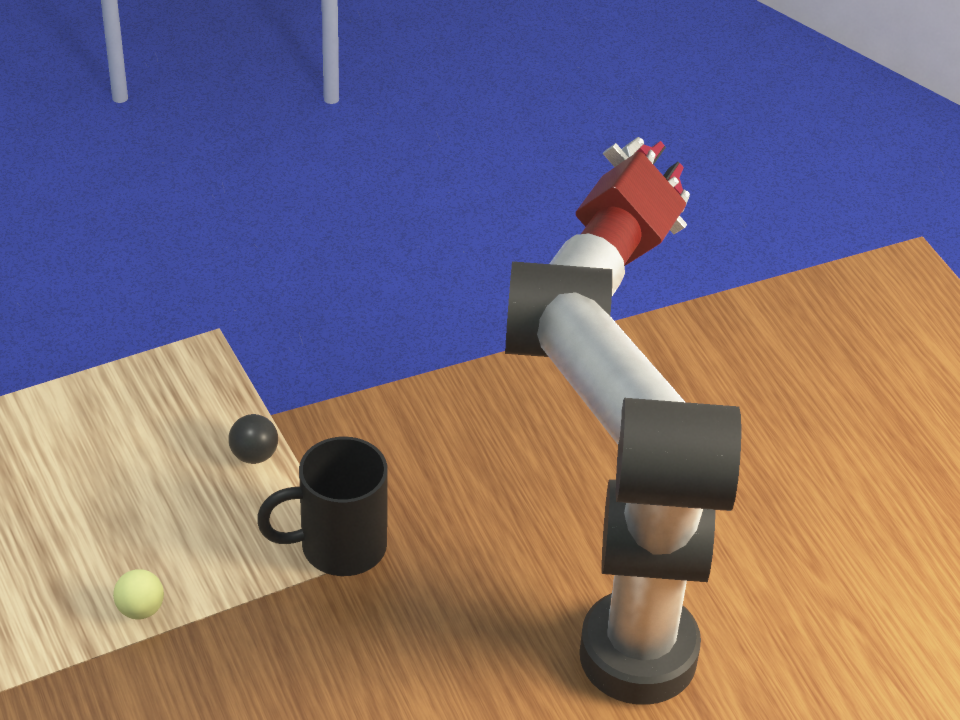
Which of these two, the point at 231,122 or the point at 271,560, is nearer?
the point at 271,560

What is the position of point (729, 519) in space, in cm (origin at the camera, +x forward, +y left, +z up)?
(168.7, -21.3, -13.6)

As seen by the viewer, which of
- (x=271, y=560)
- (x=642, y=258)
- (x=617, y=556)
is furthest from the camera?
(x=642, y=258)

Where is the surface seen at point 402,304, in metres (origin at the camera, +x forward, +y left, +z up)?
(3.208, 0.126, 0.090)

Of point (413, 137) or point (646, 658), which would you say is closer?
point (646, 658)

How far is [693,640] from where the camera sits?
1.550 meters

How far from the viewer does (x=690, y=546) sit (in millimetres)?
1433

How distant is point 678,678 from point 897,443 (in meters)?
0.357

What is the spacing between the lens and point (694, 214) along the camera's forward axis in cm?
339.4

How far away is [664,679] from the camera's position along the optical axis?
1526mm

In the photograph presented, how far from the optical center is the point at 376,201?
3388 millimetres

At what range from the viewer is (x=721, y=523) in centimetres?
168.3

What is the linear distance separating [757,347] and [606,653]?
16.36 inches

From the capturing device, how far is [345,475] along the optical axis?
1640 millimetres

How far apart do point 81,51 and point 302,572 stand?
2244mm

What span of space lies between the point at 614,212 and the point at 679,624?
33.3 centimetres

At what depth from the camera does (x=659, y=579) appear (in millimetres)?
1465

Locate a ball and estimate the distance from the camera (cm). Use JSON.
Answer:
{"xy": [138, 594], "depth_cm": 156.0}
